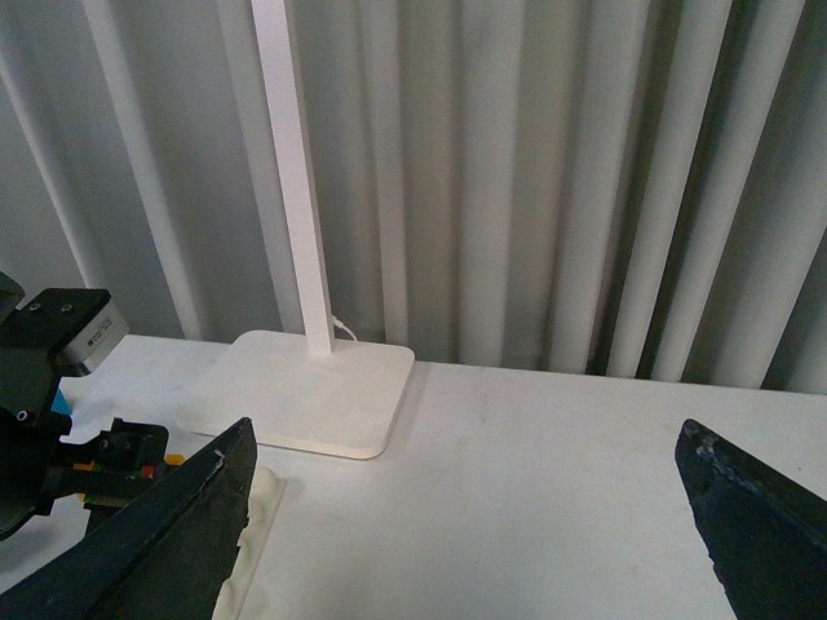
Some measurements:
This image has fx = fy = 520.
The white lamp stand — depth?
Seen from the camera, the white lamp stand lies at a depth of 507 mm.
